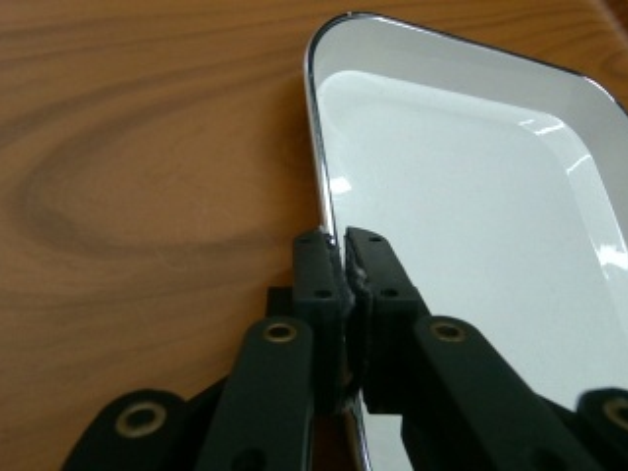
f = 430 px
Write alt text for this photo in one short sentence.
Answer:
A black gripper holds the dark-edged rim of a white tray on a wood-grain surface.
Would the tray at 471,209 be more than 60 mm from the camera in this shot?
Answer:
yes
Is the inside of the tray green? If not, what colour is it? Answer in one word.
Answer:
White
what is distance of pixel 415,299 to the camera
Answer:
about 74 mm
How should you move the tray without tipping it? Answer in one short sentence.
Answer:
Grip its rim firmly and slide it slowly while keeping it level.
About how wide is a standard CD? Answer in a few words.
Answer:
About 12 centimetres across
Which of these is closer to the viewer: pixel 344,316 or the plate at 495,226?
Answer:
pixel 344,316
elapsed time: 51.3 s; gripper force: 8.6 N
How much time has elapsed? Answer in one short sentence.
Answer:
The elapsed time is 51.3 s.
